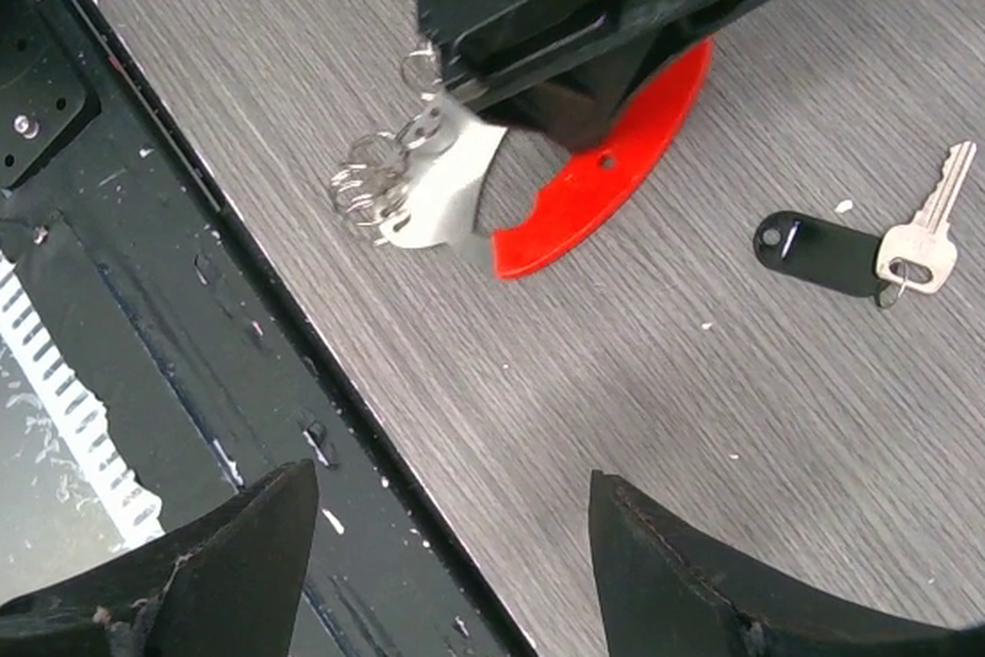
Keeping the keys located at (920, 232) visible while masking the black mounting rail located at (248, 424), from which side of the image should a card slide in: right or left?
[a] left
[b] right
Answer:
a
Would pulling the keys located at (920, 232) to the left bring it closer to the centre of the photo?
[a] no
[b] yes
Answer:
b
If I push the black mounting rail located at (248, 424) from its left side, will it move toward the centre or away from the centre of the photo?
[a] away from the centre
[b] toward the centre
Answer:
b
